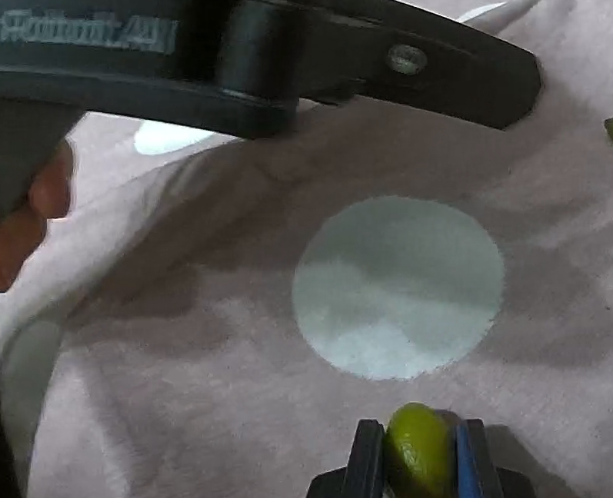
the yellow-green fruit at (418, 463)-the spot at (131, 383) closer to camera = yellow-green fruit at (418, 463)
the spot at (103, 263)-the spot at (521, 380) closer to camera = spot at (521, 380)
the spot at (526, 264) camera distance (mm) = 142
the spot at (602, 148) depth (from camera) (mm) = 159
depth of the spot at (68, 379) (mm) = 161
